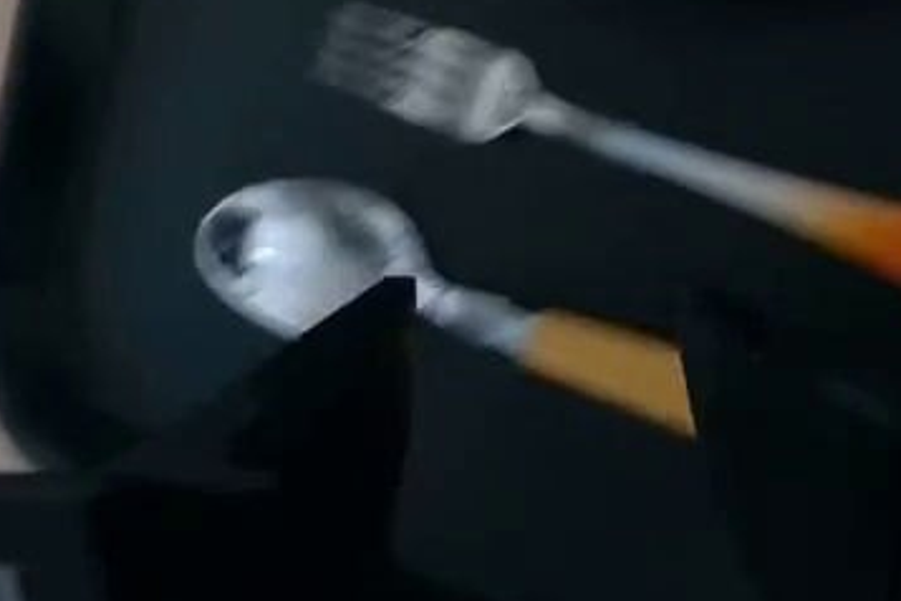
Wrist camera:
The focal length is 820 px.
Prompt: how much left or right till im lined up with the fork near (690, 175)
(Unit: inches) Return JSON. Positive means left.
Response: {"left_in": -1.3}

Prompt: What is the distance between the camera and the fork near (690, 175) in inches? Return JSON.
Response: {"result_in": 7.0}

